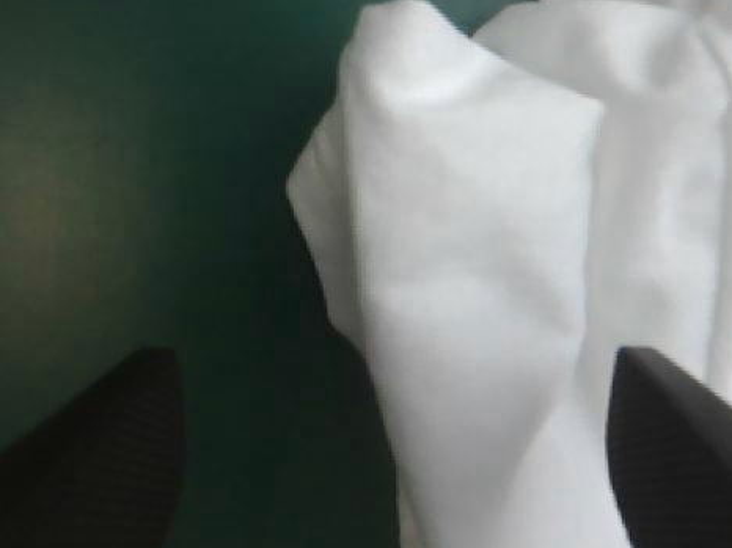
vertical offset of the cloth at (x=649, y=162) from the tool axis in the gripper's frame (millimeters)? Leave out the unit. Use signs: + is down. -23
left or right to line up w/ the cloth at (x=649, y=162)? right
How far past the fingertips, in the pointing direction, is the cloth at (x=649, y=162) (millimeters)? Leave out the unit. 50
